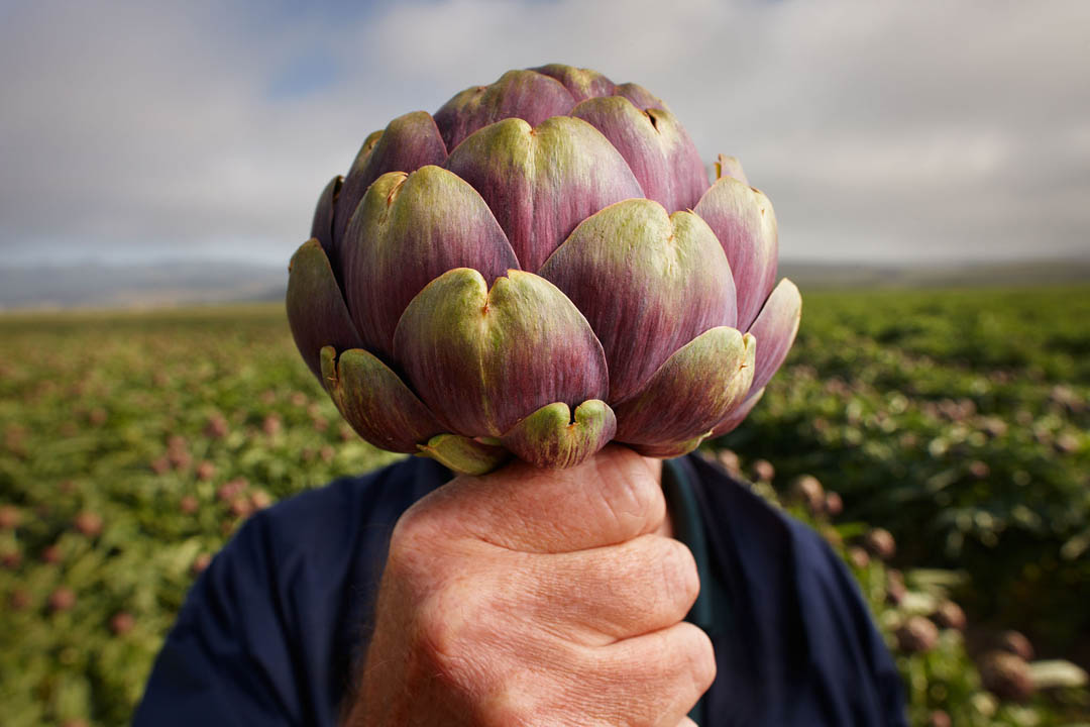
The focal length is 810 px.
[request] Estimate the distance from the camera to the artichoke at (540, 279). Give it in cm.
[reply] 19.9 cm.
[request] I want to know how far the purple artichoke leaf at (496, 351) is from the camera. Give it in cm.
[reply] 19.6 cm.
[request] Between the artichoke at (540, 279) and the purple artichoke leaf at (496, 351), what's the distance, in cm?
[reply] 2.1 cm.
[request] For the log: distance between the point at (361, 287) and the point at (377, 274), in cm?
[reply] 0.8 cm.
